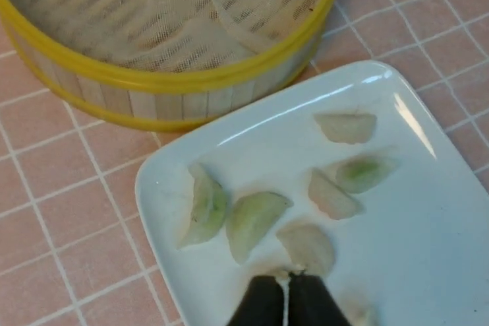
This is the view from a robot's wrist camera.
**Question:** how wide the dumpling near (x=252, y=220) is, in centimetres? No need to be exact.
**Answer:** Roughly 3 centimetres.

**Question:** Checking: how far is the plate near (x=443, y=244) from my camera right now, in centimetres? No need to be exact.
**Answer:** 44 centimetres, roughly.

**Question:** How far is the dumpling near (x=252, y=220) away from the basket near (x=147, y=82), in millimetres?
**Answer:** Somewhere around 116 millimetres.

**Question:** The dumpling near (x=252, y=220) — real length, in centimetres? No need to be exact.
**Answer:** About 5 centimetres, I think.

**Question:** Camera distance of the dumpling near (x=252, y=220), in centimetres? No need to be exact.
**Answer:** Depth: 41 centimetres.

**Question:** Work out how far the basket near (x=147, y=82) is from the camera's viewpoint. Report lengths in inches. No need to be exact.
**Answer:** It's 15 inches away.

